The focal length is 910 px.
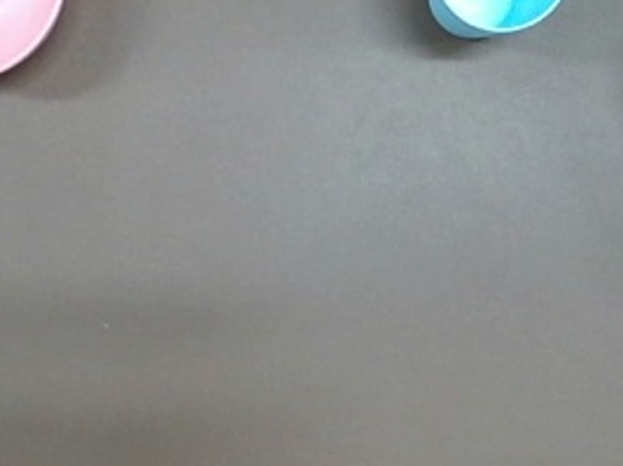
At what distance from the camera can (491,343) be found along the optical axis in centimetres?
59.4

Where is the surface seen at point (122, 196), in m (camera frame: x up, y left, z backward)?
(0.023, 0.123, -0.583)

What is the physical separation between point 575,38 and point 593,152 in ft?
0.241

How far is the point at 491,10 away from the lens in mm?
579

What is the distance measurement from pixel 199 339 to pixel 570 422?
252 mm

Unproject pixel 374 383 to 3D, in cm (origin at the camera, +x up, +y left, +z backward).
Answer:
(-9.9, -4.1, -59.3)

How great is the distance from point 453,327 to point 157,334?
19.4 cm

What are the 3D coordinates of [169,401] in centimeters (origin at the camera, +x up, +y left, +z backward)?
(-11.2, 9.4, -58.9)

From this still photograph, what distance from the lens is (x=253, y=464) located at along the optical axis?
59.3cm

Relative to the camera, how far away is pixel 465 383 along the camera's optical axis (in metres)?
0.594

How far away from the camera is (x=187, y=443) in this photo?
1.938ft

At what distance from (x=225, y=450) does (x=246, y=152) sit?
197 mm

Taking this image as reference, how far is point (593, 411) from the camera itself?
1.960 ft

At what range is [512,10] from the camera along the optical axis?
1.878ft

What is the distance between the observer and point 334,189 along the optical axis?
0.587m

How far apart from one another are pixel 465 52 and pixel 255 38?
134mm

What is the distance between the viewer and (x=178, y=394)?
589 mm

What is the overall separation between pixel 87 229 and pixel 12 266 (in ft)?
0.181
